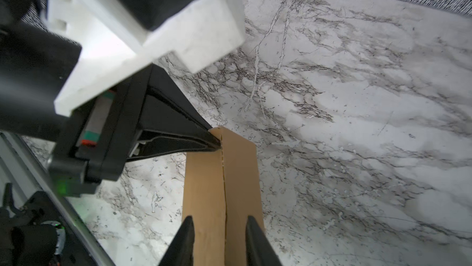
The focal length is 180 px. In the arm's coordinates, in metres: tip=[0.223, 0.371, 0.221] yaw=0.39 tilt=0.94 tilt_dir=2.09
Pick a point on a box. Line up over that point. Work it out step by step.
Box: pixel (221, 187)
Going straight down, the gripper lands at: (228, 224)
Gap right in the image ≈ -0.006 m
Gap up in the image ≈ 0.025 m
Image right, in the arm's axes = (cos(yaw), sin(yaw)) = (cos(0.39), sin(0.39)) = (0.925, 0.380)
Image up, in the arm's axes = (-sin(yaw), cos(yaw)) = (-0.380, 0.925)
Move = gap right × image right + gap up × image up = -0.006 × (0.925, 0.380) + 0.025 × (-0.380, 0.925) = (-0.015, 0.021) m
New position = tip + move = (0.223, 0.371) + (-0.015, 0.021) = (0.208, 0.392) m
Length of the move = √((-0.015)² + 0.021²) = 0.026 m
Lined up before moving (within 0.02 m)? 0.026 ≥ 0.02, so no
